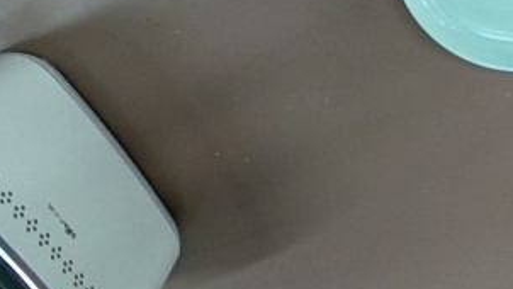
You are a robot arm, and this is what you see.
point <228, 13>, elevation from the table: 0.0 centimeters.
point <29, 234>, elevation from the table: 15.6 centimeters.
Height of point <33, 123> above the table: 8.1 centimeters.
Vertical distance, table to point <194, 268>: 0.0 centimeters.
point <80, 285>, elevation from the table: 15.1 centimeters.
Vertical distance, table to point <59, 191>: 10.8 centimeters.
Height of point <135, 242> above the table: 7.7 centimeters.
